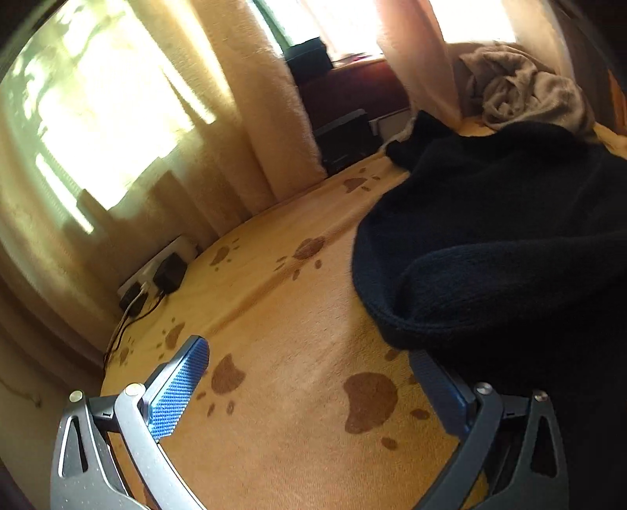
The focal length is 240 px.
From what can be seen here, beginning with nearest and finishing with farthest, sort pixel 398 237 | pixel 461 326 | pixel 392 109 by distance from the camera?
pixel 461 326
pixel 398 237
pixel 392 109

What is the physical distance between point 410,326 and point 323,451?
3.84 inches

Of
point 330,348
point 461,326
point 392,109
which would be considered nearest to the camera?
point 461,326

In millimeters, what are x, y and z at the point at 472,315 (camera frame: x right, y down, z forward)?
(66, 19, 80)

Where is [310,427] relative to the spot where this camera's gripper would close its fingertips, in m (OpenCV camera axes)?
(0.001, 0.070, 0.002)

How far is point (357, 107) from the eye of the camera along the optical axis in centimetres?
31.6

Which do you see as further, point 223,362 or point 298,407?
point 223,362

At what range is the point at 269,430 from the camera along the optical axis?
0.464 ft

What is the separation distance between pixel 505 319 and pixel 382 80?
392mm

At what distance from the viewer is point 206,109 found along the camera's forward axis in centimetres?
24.1

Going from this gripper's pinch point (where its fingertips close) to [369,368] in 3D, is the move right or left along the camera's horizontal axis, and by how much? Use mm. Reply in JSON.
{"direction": "right", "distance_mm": 40}

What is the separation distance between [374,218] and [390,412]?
17.0 cm

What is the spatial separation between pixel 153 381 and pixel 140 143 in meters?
0.36

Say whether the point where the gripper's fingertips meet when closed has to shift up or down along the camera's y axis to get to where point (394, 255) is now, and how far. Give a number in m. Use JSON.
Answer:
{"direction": "up", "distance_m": 0.044}

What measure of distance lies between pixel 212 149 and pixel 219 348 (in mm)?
255

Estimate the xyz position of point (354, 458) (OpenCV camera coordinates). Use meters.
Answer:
(0.026, 0.111, 0.106)

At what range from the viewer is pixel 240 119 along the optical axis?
0.27 meters

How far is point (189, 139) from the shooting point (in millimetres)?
275

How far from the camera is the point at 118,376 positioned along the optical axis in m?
0.28

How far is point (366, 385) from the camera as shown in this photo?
0.14m

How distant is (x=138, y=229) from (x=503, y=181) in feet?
1.78

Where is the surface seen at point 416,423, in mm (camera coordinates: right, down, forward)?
(60, 88, 105)

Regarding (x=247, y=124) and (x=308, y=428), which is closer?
(x=308, y=428)

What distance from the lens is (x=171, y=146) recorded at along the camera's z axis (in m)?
0.28

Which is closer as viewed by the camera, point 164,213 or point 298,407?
point 298,407

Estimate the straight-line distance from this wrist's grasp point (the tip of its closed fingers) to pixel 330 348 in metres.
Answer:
0.05

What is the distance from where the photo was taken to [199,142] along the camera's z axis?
0.921 feet
